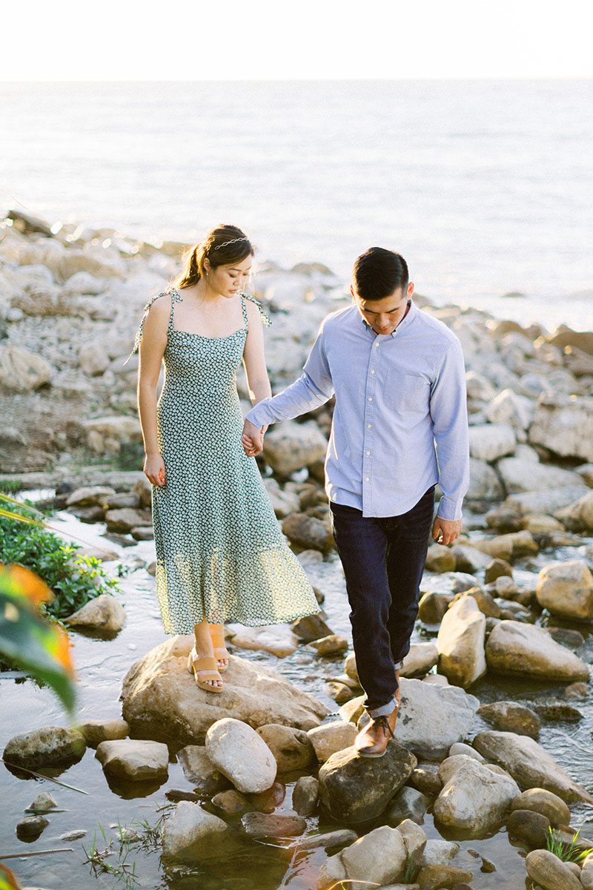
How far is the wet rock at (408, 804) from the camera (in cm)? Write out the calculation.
Opposite edges: (388, 804), (429, 804)
Physical size ≈ 15.6 cm
Size in pixels = 429 - 388 = 41 px
Focal length ≈ 910 px
Depth = focal length × physical size / size in pixels = 910 × 15.6 / 41 = 346.2 cm
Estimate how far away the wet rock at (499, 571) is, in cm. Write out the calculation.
Opposite edges: (484, 570), (512, 570)
Physical size ≈ 17.7 cm
Size in pixels = 512 - 484 = 28 px
Depth = focal length × physical size / size in pixels = 910 × 17.7 / 28 = 575.2 cm
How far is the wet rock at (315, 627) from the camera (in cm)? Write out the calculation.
Opposite edges: (294, 633), (326, 622)
Physical size ≈ 18.8 cm
Size in pixels = √((326 - 294)² + (633 - 622)²) = 34 px
Depth = focal length × physical size / size in pixels = 910 × 18.8 / 34 = 503.2 cm
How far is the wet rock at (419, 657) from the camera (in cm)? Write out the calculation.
Opposite edges: (402, 662), (438, 662)
Physical size ≈ 18.0 cm
Size in pixels = 438 - 402 = 36 px
Depth = focal length × physical size / size in pixels = 910 × 18.0 / 36 = 455.0 cm
